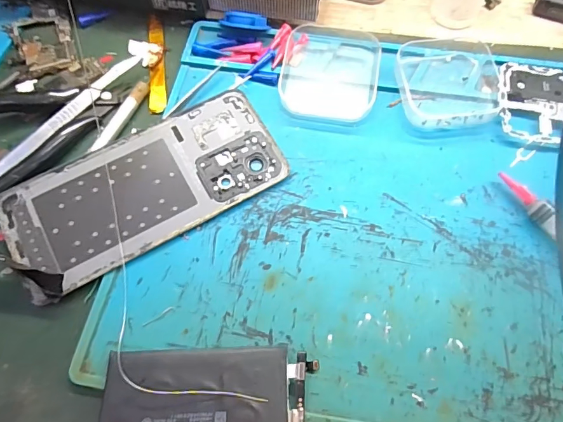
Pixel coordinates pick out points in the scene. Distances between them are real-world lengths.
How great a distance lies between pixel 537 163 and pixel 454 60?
90mm

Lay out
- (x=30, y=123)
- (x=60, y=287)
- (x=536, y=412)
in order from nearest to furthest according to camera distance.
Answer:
(x=536, y=412) → (x=60, y=287) → (x=30, y=123)

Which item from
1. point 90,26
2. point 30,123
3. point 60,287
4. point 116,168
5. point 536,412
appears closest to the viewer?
point 536,412

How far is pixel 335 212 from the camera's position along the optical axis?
0.240 metres

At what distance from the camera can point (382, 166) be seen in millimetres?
250

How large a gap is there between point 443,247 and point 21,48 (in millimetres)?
313

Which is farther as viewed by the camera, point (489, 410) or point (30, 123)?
point (30, 123)

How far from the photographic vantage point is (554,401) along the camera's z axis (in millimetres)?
194

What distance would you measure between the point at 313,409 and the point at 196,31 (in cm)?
25.8

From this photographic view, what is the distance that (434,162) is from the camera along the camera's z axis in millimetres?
250

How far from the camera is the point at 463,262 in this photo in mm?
225

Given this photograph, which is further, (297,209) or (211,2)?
(211,2)

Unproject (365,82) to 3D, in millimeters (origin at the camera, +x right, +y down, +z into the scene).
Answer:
(58, -88, 276)

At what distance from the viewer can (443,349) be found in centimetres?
20.7

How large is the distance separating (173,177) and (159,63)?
0.320ft

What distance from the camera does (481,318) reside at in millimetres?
212

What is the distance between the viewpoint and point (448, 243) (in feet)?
0.755

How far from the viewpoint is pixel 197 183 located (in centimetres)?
24.5

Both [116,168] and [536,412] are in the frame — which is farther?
[116,168]

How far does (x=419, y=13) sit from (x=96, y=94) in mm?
245

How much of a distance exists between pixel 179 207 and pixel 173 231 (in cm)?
1.5

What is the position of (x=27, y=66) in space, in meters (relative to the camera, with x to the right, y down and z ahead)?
(-0.174, -0.100, 0.288)

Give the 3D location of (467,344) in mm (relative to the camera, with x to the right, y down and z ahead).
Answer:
(96, 69, 207)
